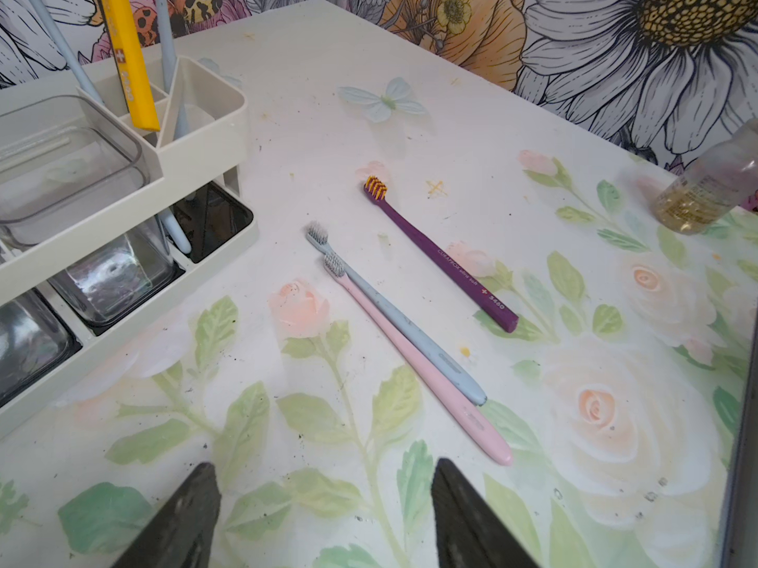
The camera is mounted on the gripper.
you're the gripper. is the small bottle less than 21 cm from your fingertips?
no
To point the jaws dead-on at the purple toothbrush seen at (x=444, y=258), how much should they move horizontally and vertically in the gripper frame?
right by 10.2 cm, down by 3.1 cm
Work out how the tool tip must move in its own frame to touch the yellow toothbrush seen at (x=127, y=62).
left by 9.7 cm, up by 10.1 cm, forward by 13.6 cm
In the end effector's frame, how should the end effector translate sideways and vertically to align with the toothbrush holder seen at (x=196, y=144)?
left by 7.2 cm, up by 6.5 cm
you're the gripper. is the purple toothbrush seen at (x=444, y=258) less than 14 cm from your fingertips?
no
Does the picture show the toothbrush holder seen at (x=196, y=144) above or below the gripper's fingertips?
above
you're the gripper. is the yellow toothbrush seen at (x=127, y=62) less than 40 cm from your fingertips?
yes
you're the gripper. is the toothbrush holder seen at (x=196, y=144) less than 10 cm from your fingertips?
no
